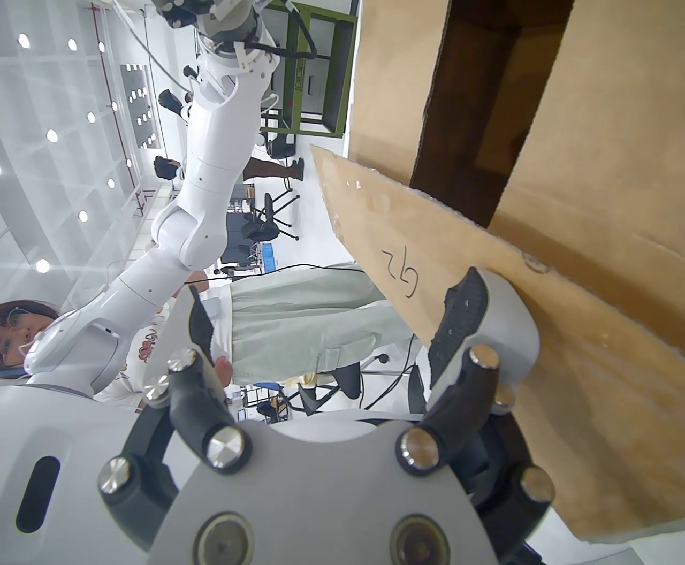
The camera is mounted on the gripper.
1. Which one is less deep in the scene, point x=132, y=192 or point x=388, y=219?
Point x=388, y=219.
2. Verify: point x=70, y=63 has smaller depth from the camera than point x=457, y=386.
No.
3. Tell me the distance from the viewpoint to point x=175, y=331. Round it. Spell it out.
Nine centimetres.
